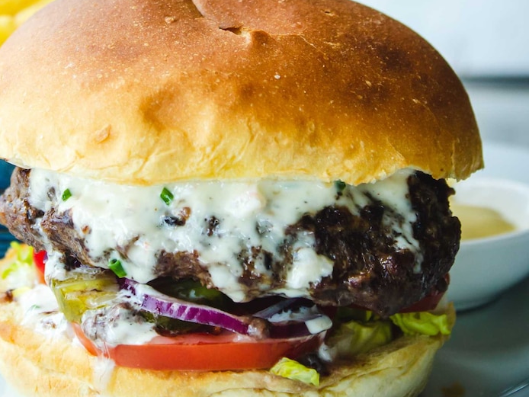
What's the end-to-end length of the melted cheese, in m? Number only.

0.083

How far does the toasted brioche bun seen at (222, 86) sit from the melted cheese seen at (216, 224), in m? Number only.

0.030

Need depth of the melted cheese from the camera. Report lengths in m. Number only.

0.328

